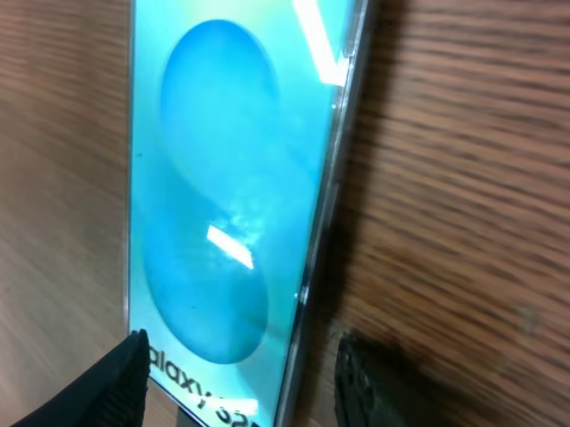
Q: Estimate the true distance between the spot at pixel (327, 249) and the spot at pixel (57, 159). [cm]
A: 12.8 cm.
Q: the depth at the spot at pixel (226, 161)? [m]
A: 0.091 m.
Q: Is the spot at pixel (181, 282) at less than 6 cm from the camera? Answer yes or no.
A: No.
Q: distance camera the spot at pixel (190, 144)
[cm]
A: 9.6 cm.
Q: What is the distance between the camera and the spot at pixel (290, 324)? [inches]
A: 3.6 in.
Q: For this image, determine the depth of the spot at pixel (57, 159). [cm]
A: 15.5 cm.
